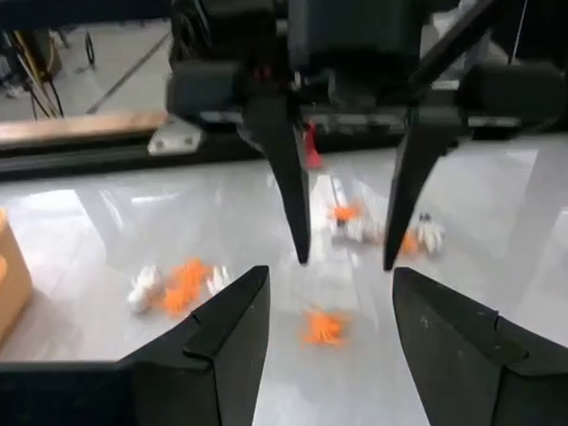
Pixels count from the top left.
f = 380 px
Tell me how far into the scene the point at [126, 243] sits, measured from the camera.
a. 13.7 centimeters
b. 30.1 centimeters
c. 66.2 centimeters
b.
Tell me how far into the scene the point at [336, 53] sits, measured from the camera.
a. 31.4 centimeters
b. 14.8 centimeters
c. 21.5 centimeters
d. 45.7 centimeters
b.
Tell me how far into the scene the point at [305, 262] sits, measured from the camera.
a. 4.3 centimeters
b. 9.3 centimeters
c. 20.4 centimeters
c.
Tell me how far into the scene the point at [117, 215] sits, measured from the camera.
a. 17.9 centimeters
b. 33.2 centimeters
b.
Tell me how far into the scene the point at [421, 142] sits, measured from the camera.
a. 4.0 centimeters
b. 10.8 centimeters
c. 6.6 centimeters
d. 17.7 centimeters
d.
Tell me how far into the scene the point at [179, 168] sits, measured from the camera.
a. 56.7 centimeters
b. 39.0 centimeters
b.
